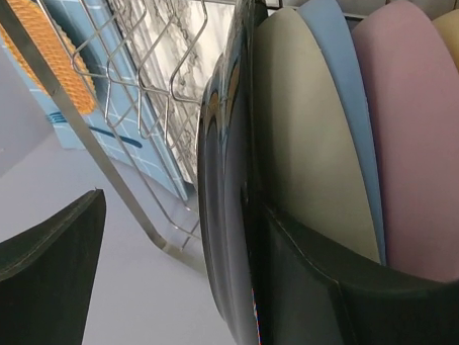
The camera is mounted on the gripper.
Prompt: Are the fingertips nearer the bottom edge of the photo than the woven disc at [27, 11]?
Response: Yes.

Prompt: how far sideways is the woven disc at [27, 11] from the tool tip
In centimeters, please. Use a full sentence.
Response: The horizontal offset in the image from the tool tip to the woven disc at [27, 11] is 18.4 cm left.

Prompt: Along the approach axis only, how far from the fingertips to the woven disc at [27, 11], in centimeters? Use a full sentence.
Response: Ignoring sideways offset, the woven disc at [27, 11] is ahead of the fingertips along the tool axis by 32.9 cm.

